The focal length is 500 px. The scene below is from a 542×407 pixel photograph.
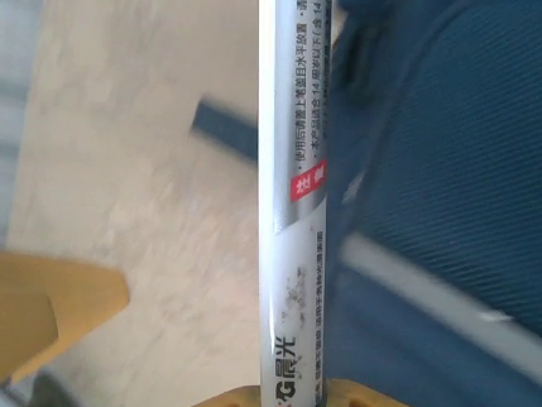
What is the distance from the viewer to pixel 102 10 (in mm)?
477

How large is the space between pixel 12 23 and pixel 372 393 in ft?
2.16

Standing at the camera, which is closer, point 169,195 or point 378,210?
point 378,210

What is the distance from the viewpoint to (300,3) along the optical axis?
0.07 meters

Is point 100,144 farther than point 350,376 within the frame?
Yes

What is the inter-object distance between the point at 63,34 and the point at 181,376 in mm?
376

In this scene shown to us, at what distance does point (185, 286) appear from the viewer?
36.4cm

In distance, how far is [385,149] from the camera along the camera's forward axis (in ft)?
0.58

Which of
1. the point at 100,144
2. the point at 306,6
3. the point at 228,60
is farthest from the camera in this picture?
the point at 100,144

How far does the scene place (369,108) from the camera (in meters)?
0.21

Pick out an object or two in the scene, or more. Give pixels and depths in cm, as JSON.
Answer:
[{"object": "bag", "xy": [524, 181], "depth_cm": 14.0}, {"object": "marker", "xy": [295, 181], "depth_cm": 7.2}]

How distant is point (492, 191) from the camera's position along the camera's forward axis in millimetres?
147

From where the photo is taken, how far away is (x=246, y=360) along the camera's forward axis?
315 mm

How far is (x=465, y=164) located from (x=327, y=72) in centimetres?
9.7

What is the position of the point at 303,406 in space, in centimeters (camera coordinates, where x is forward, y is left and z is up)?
(7.5, -0.5, -3.1)

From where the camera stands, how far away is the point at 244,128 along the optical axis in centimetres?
33.0

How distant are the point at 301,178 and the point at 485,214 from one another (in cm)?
9.7

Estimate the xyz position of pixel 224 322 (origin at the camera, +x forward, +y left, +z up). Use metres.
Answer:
(0.332, 0.031, -0.080)
